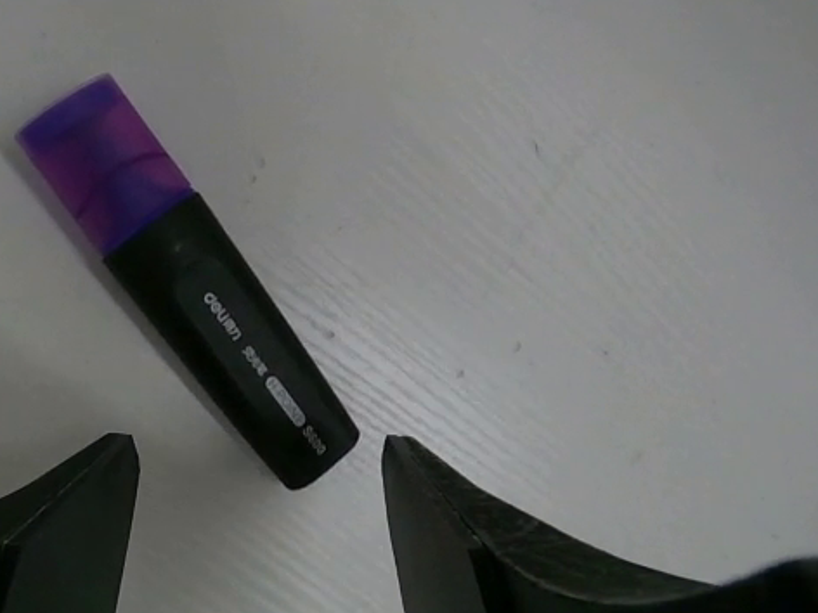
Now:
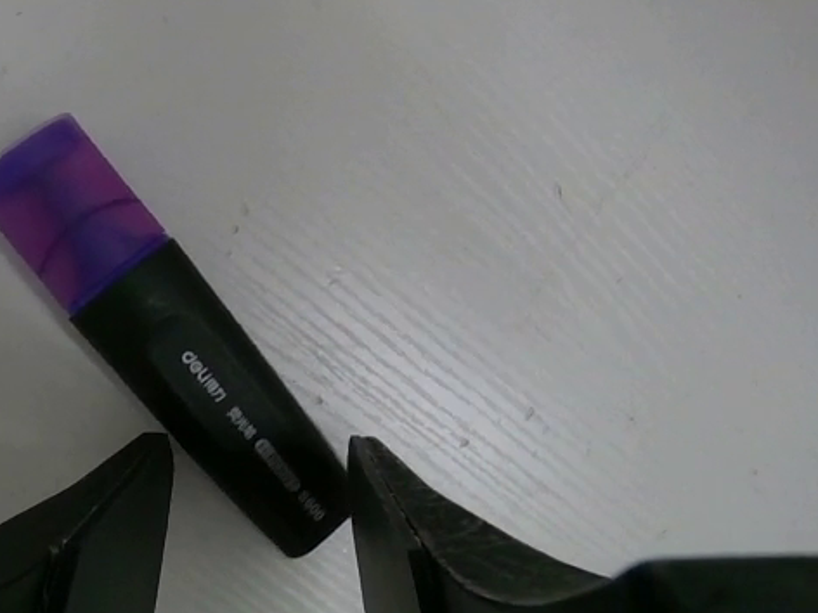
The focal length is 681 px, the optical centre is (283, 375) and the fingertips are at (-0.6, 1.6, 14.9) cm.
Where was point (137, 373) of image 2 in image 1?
[162, 311]
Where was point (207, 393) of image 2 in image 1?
[225, 332]
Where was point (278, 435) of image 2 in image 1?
[286, 374]
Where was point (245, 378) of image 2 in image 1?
[258, 320]
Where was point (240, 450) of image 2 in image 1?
[252, 386]
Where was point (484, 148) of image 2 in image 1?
[469, 108]
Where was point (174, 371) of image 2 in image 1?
[196, 310]
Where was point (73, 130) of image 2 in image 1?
[112, 89]
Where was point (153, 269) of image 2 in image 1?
[179, 218]
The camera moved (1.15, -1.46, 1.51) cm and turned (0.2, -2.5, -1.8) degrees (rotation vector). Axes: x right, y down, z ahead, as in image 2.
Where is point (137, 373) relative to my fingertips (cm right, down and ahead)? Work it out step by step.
In image 1: (162, 311)
Lens distortion: small
Corrected for the turn = (162, 311) rotated by (-0.2, 2.5, 1.8) degrees = (194, 311)
Disparity in y = 311 − 373 = -62 px
Pixels from centre = 311 − 375 = -64 px
Depth = (focal length × move down − pixels from centre × move ahead) / disparity = (681 × (-1.46) − (-64) × 1.51) / (-62) = (-994.26 − (-96.64)) / (-62) = -897.62 / (-62) = 14.5 cm
Right of the camera = (x − centre x) × depth / focal length = (137 − 283) × 14.5 / 681 = -3.1 cm
Down from the camera = (y − centre y) × depth / focal length = (373 − 375) × 14.5 / 681 = 0.0 cm
Offset = (right, down, depth) − fingertips = (-3.1, 0.0, 14.5) − (-0.6, 1.6, 14.9) = (-2.5, -1.6, -0.4) cm
Between the fingers? maybe
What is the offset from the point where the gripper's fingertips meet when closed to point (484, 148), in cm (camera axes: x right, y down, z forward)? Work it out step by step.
In image 1: (469, 108)
Lens distortion: small
Corrected for the turn = (469, 108) rotated by (-0.2, 2.5, 1.8) degrees = (509, 114)
Disparity in y = 114 − 148 = -34 px
Pixels from centre = 114 − 375 = -261 px
Depth = (focal length × move down − pixels from centre × move ahead) / disparity = (681 × (-1.46) − (-261) × 1.51) / (-34) = (-994.26 − (-394.11)) / (-34) = -600.15 / (-34) = 17.7 cm
Right of the camera = (x − centre x) × depth / focal length = (484 − 283) × 17.7 / 681 = 5.2 cm
Down from the camera = (y − centre y) × depth / focal length = (148 − 375) × 17.7 / 681 = -5.9 cm
Offset = (right, down, depth) − fingertips = (5.2, -5.9, 17.7) − (-0.6, 1.6, 14.9) = (5.8, -7.5, 2.8) cm
Between the fingers? no
